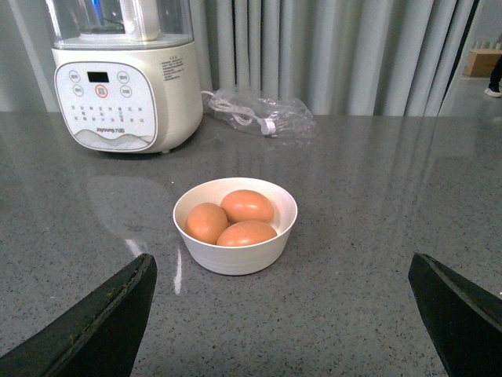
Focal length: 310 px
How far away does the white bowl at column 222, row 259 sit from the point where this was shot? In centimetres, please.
Maybe 26.5 centimetres.
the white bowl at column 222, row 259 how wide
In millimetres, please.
I'd say 109 millimetres.
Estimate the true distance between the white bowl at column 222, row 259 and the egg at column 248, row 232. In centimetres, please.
Around 3.3 centimetres, point to point.
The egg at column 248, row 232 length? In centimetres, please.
Around 5.0 centimetres long.
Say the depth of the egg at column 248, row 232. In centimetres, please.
The egg at column 248, row 232 sits about 27.6 centimetres away.
